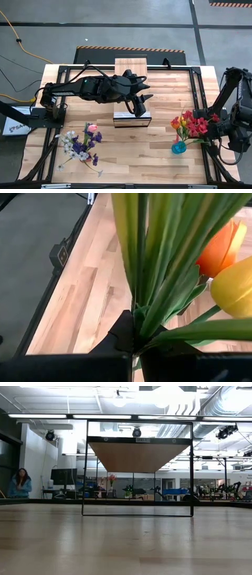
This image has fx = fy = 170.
far object the yellow tulip at [251, 282] vs the point at [248, 245]:
The point at [248, 245].
the orange tulip at [219, 243] camera depth:
0.119 m.
the orange tulip at [219, 243] ↔ the yellow tulip at [251, 282] distance:
0.037 m.
nearer of the point at [76, 265] and the point at [59, 203]:
The point at [76, 265].
camera distance difference the point at [24, 250] vs the point at [185, 320]:
1.226 m.
the point at [35, 201] depth value:
2.136 m.
the point at [205, 334] depth estimate:
0.067 m.
